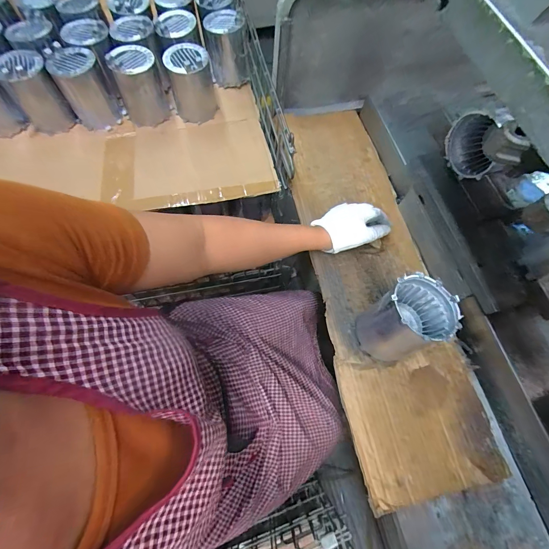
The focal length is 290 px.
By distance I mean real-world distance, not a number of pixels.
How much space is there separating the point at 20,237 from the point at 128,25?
25.76 inches

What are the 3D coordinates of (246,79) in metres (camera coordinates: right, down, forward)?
(-0.068, -0.476, 0.704)

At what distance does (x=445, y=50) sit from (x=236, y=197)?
56.6 centimetres

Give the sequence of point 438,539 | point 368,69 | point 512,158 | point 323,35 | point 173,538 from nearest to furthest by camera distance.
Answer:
point 173,538
point 512,158
point 438,539
point 323,35
point 368,69

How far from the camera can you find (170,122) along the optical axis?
0.655m

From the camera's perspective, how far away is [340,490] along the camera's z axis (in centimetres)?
95.4

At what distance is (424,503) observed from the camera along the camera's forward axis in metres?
0.403

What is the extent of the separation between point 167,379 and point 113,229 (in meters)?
0.152

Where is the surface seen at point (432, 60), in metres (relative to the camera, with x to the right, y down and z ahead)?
(0.358, -0.484, 0.652)

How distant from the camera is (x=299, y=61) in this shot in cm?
57.7

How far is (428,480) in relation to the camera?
0.409 m

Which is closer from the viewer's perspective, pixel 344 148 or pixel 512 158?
pixel 512 158

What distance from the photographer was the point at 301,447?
1.807ft

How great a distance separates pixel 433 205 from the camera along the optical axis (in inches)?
19.23

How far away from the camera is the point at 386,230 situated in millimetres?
511

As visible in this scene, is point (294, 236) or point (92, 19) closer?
point (294, 236)

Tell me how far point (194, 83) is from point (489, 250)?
0.697 m

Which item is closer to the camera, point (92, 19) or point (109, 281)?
point (109, 281)

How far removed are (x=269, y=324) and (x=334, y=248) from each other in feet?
0.818

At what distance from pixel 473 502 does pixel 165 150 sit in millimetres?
834

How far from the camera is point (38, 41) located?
54.0 cm

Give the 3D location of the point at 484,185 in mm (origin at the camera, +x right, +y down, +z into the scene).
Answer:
(319, -135, 438)

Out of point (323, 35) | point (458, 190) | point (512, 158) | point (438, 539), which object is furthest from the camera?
point (323, 35)
